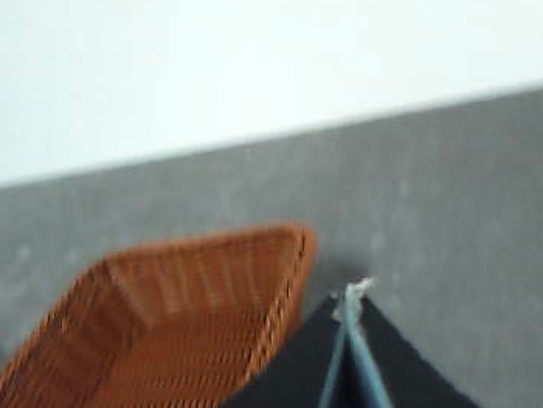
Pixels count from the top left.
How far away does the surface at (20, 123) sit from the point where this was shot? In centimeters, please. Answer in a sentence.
The surface at (20, 123) lies at roughly 92.2 cm from the camera.
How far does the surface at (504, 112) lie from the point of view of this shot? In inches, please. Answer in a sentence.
The estimated depth of the surface at (504, 112) from the camera is 27.9 in.
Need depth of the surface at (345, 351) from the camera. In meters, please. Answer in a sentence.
The surface at (345, 351) lies at roughly 0.108 m from the camera.
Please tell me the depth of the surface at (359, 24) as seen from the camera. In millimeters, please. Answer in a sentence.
In this image, the depth of the surface at (359, 24) is roughly 744 mm.
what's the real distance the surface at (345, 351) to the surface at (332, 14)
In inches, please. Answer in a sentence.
The direct distance between the surface at (345, 351) and the surface at (332, 14) works out to 26.8 in.
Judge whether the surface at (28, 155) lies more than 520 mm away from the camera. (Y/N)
Y
